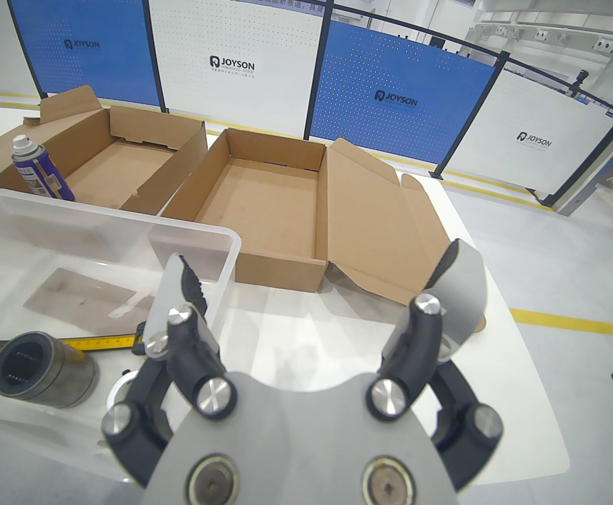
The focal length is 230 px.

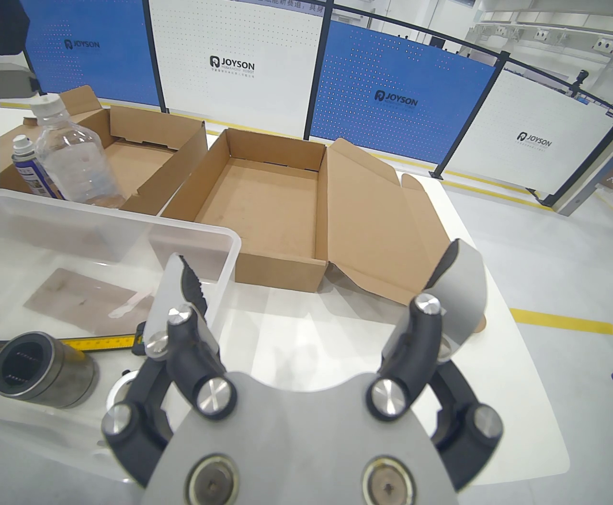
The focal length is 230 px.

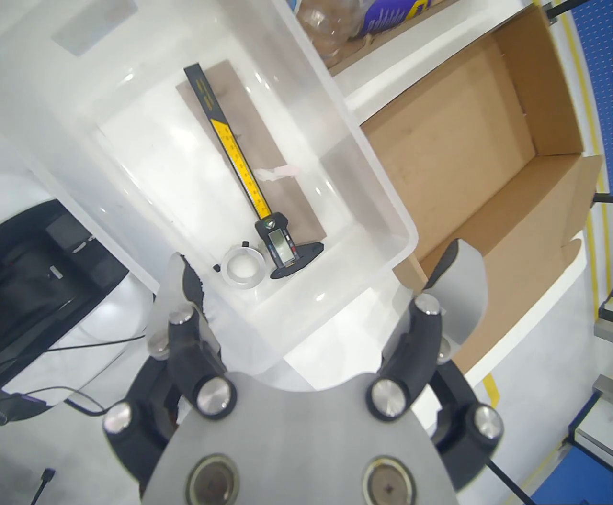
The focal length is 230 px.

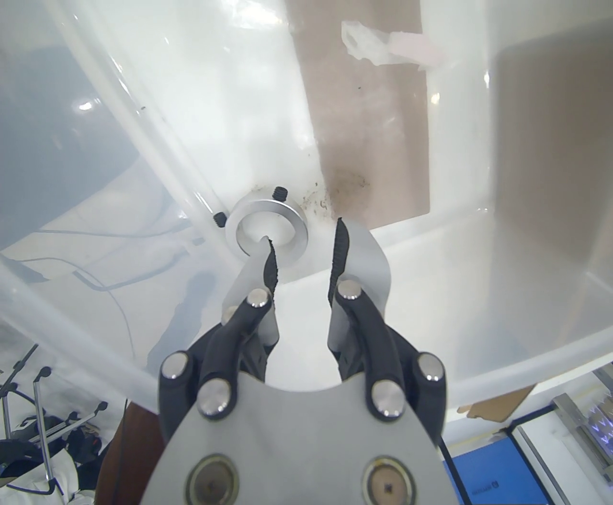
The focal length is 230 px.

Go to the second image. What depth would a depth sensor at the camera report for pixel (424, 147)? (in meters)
2.31 m
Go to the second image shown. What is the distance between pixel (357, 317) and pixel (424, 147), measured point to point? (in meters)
2.56 m
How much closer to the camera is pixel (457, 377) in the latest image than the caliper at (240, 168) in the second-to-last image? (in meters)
0.14 m
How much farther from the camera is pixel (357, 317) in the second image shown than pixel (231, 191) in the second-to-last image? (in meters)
0.06 m
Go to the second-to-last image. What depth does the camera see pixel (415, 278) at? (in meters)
0.27 m
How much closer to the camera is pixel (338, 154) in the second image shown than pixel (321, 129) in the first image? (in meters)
1.85 m
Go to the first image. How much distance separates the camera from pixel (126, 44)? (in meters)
1.90 m
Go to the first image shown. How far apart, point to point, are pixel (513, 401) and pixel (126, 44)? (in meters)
3.22 m
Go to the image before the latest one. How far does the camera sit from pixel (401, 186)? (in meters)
0.30 m
